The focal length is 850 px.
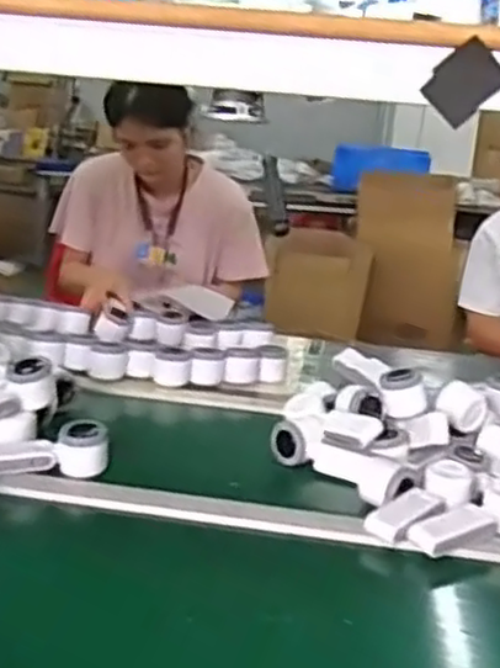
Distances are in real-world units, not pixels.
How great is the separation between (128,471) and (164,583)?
0.558 feet

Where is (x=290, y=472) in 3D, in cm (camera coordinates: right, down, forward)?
(5.1, 17.3, 111.1)

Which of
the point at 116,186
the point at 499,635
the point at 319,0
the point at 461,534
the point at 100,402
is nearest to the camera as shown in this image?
the point at 319,0

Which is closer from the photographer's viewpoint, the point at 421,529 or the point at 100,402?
the point at 421,529

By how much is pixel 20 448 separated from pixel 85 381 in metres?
0.256

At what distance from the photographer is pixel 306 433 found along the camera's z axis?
44.13 inches

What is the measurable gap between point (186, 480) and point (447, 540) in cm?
48.0

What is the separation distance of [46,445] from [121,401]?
29.3cm

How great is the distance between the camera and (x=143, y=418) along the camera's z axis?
131.9 centimetres

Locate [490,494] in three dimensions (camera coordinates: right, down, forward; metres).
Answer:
(0.280, 0.184, 1.016)

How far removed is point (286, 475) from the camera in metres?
1.111

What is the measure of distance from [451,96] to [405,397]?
2.123 feet

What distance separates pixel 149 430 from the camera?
131.8 centimetres

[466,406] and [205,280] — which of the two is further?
[205,280]

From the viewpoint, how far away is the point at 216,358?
1365 mm

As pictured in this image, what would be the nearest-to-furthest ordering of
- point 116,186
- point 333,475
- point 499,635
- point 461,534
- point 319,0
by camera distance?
point 319,0, point 461,534, point 333,475, point 499,635, point 116,186

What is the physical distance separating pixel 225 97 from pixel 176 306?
1.044 m

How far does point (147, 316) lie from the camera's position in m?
1.592

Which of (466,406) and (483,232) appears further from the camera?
(483,232)

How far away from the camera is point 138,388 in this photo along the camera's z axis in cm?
132.5

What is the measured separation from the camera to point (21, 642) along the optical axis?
1.097 meters

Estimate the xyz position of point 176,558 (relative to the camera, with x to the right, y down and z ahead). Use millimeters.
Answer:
(-101, 308, 1229)

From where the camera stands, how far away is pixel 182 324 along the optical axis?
158.2 centimetres
